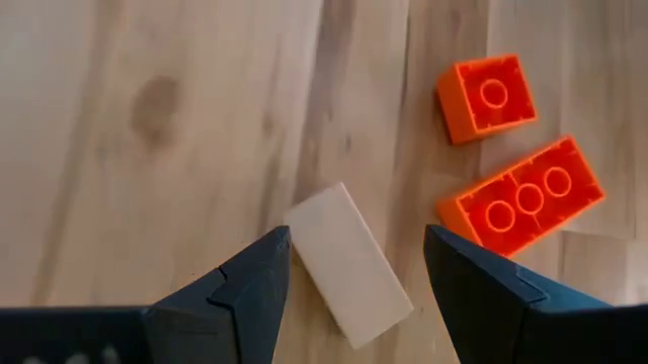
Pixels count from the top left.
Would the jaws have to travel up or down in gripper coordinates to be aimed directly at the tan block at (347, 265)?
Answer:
down
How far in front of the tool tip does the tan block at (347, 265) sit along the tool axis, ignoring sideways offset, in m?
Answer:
0.017 meters
